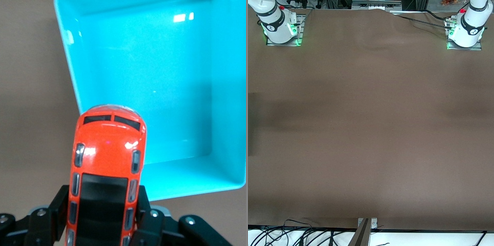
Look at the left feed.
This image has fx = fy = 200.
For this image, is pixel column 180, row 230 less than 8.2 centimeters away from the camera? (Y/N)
N.
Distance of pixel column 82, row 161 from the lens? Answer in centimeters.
11.4 centimeters.
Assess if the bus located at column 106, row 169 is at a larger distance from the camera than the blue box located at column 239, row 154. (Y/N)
N.
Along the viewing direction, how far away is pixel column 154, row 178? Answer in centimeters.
About 37.6 centimeters from the camera.
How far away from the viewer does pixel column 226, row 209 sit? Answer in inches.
Its depth is about 18.8 inches.
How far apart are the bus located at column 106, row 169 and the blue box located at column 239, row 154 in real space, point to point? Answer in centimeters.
About 29.9 centimeters apart.
